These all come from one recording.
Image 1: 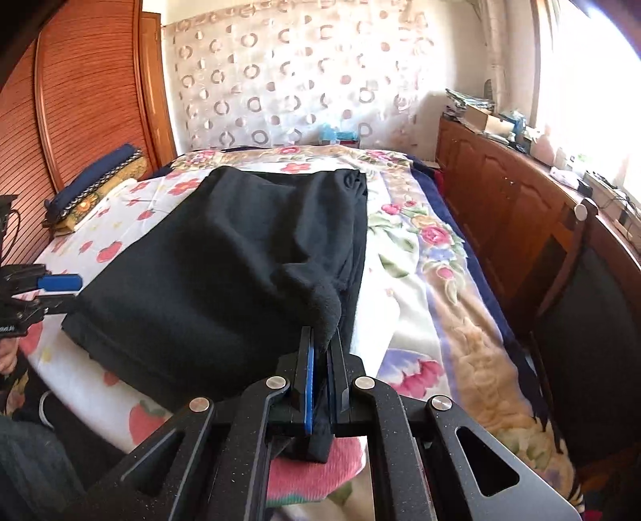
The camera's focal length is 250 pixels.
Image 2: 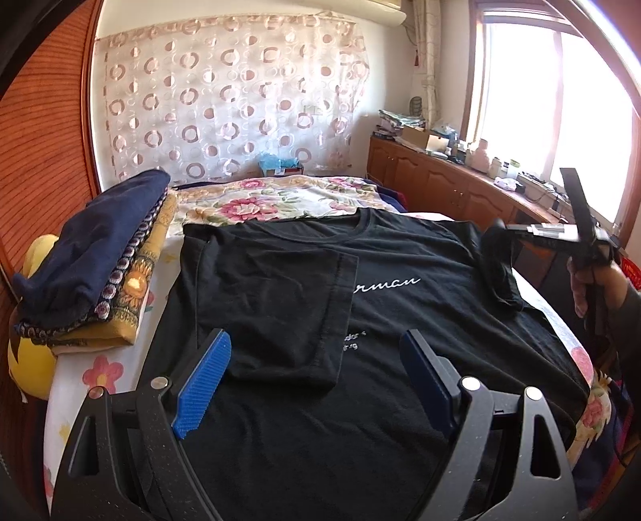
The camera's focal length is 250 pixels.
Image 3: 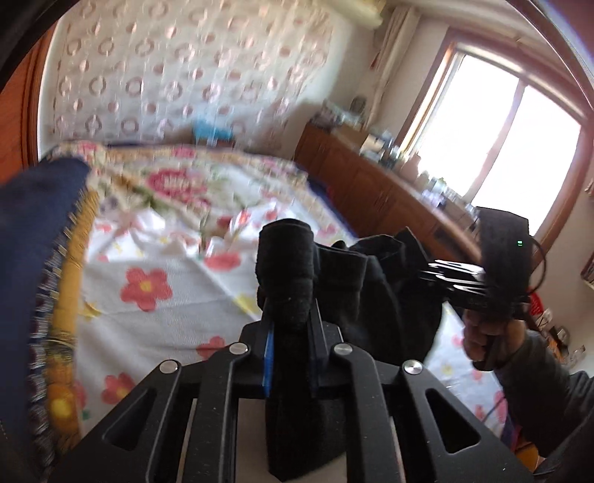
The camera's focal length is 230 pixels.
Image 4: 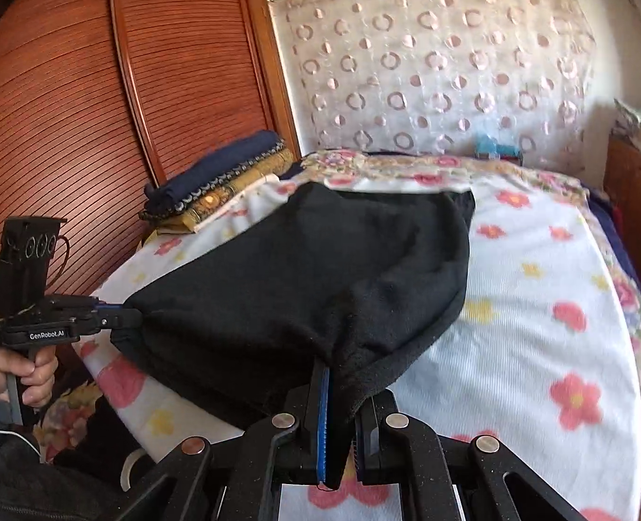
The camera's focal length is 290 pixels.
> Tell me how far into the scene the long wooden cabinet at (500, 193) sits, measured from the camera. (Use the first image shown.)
107.3 centimetres.
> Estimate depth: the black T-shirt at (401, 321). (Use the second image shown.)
23.9 centimetres.
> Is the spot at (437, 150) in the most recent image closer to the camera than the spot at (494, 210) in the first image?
No.
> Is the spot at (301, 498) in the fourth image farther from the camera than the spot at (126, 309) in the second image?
No.
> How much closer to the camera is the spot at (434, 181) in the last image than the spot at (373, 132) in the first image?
70.6 centimetres.
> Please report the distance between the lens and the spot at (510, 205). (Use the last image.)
33.2 centimetres.
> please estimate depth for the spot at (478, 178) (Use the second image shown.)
114.8 centimetres.
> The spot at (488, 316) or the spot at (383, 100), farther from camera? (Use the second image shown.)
The spot at (383, 100).
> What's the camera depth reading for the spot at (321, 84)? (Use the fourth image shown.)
203.9 centimetres.
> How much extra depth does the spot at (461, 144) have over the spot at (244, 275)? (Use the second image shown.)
117.4 centimetres.
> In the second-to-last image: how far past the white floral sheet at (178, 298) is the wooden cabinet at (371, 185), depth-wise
129.0 centimetres.
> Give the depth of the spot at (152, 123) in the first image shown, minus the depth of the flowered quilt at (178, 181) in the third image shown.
21.2 centimetres.
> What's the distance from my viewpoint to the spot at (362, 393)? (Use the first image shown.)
7.2 centimetres.
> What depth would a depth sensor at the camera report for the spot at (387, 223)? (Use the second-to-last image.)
142.2 centimetres.
